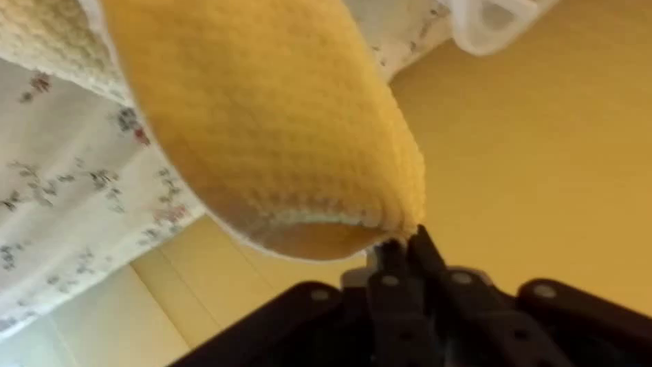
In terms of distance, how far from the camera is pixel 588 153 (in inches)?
23.91

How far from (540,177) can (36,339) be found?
2.162 feet

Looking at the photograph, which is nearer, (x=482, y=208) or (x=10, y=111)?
(x=10, y=111)

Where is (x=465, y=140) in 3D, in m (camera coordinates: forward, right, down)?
(0.658, 0.179, -0.056)

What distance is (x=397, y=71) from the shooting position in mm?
697

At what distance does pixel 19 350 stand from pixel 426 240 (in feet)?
2.204

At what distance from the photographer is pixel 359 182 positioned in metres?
0.135

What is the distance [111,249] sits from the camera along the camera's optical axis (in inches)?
18.72

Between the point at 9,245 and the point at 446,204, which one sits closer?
the point at 9,245

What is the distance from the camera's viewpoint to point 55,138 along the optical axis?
0.377m

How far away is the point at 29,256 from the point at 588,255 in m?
0.558

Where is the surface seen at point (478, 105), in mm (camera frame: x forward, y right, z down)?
(670, 199, -102)

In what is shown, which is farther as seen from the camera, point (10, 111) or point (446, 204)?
point (446, 204)

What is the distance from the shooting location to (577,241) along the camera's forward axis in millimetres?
573

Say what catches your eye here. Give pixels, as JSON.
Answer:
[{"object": "towel", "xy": [251, 83]}]

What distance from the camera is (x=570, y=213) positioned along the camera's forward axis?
1.928 ft

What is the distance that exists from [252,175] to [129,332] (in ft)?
1.840

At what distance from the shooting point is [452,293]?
121 mm
